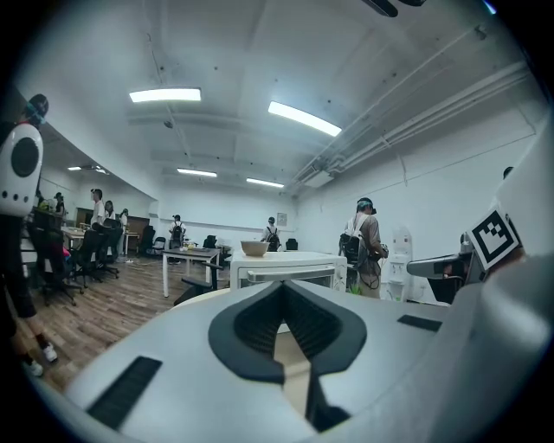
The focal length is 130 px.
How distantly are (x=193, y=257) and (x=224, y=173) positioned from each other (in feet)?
11.963

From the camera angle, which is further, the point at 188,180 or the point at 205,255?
the point at 188,180

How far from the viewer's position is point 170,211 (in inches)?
157.09

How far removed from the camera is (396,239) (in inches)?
71.58

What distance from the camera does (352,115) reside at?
2038 mm

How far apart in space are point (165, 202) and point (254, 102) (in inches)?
177.34

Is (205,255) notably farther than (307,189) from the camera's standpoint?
No

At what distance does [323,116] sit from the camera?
2205 millimetres

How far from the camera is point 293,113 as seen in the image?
1.571 m

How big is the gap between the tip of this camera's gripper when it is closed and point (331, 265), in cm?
39.3

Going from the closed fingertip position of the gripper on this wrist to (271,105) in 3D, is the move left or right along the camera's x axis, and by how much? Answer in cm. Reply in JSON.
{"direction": "left", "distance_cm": 10.9}

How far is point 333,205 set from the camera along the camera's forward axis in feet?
12.092

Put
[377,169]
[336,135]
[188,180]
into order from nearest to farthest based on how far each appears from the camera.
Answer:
[336,135] < [377,169] < [188,180]

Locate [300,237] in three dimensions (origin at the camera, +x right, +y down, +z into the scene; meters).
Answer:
(0.891, 0.786, 5.175)

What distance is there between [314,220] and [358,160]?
2.460 meters

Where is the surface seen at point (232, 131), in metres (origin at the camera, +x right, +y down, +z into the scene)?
(-1.005, -1.894, 2.432)

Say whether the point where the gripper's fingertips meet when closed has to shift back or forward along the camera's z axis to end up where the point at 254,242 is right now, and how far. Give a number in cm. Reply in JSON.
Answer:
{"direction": "forward", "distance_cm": 33.3}

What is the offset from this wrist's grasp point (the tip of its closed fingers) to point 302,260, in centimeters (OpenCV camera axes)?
(6.8, 8.4, 29.2)

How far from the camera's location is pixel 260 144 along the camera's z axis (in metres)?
3.148

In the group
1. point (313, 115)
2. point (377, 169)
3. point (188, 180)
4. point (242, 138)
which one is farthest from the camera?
point (188, 180)

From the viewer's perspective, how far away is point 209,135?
2.701m

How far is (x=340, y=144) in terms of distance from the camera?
2766 millimetres

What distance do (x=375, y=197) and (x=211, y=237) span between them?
454.5cm

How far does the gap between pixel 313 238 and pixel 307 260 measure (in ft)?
13.656

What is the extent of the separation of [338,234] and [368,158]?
6.842ft

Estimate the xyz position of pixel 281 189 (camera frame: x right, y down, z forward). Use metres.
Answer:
(0.125, -1.170, 5.302)

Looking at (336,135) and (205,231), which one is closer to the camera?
(336,135)
